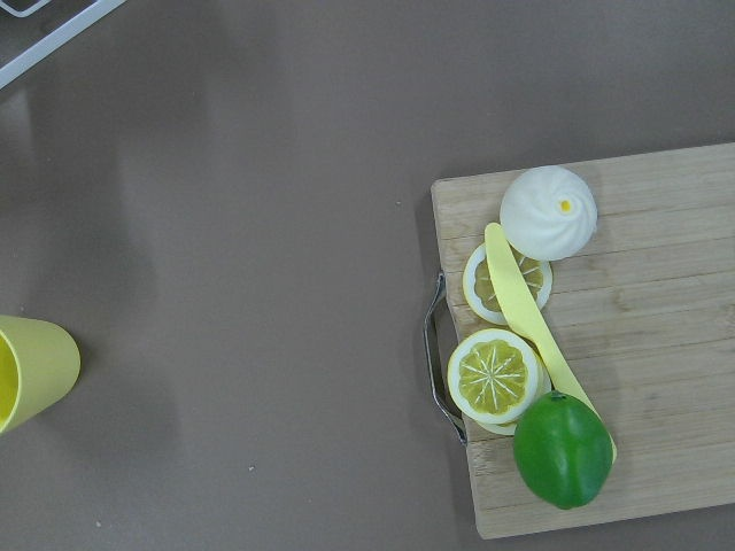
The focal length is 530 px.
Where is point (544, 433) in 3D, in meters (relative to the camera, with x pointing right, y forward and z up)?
(0.102, 0.308, -0.089)

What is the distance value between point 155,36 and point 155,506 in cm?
32.8

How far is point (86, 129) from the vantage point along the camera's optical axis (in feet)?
1.231

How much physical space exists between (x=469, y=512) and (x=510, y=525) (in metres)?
0.028

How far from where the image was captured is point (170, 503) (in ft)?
1.192

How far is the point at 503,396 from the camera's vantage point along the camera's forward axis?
13.24 inches

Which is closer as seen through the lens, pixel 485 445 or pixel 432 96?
pixel 485 445

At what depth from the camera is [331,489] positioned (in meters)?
0.364

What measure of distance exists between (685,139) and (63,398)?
468 millimetres

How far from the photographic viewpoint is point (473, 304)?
350 mm

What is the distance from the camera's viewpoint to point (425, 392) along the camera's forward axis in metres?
0.367

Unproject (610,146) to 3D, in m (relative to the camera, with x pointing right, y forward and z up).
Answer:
(0.170, 0.374, 0.093)

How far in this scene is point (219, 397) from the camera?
0.367 meters

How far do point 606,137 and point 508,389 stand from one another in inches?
7.51

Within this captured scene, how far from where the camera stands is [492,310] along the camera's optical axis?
34.9 cm

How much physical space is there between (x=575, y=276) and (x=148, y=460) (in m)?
0.315

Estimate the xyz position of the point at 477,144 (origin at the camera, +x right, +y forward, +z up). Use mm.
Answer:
(76, 374, 94)

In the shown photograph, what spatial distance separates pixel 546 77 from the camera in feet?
1.233

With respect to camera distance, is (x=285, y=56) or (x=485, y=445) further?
(x=285, y=56)

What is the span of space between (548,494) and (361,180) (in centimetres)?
23.2
